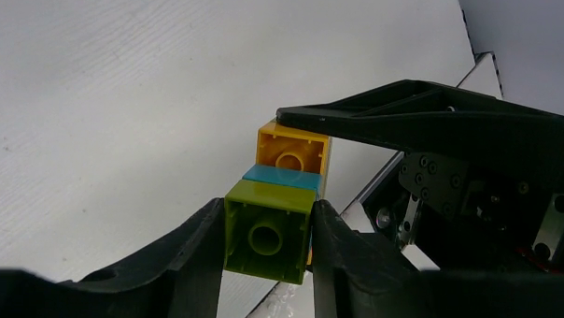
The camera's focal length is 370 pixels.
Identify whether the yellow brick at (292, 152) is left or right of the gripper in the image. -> right
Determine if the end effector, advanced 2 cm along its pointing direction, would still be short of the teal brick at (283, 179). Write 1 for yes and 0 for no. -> 0
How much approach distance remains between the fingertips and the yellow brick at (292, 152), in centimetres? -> roughly 2.6 cm
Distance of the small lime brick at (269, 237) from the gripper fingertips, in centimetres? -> roughly 1.5 cm
